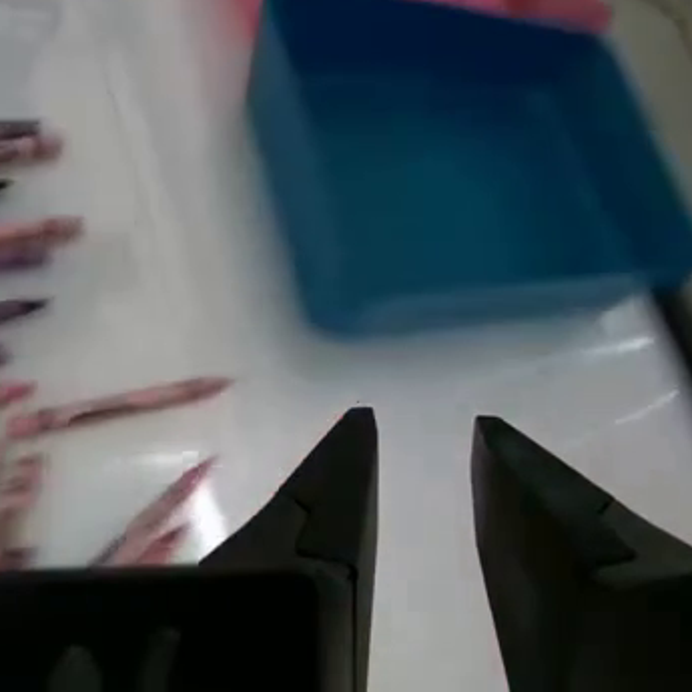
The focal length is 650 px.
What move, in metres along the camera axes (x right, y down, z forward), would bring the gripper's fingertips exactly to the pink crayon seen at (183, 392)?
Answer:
(-0.093, 0.007, 0.184)
